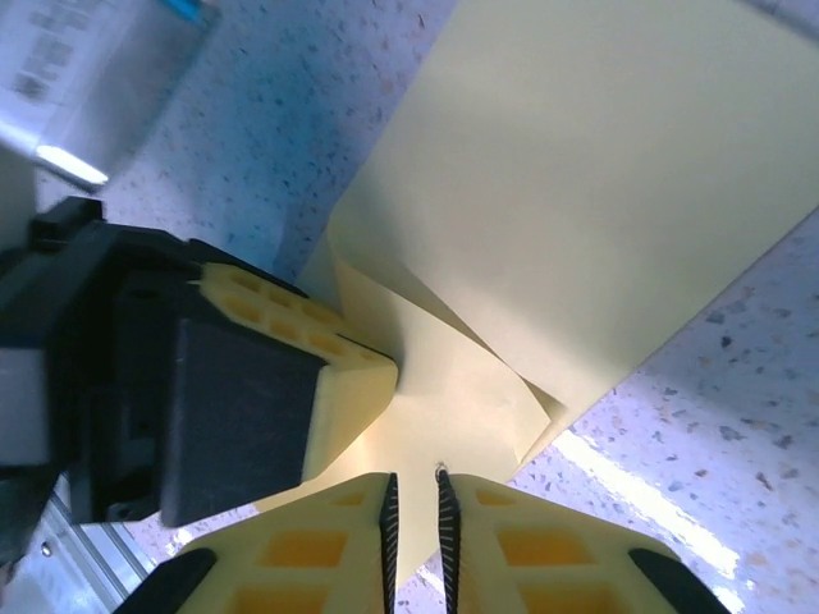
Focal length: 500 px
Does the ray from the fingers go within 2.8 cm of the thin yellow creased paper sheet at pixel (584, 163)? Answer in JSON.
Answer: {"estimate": false}
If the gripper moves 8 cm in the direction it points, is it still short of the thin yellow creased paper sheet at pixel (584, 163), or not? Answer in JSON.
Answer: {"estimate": false}
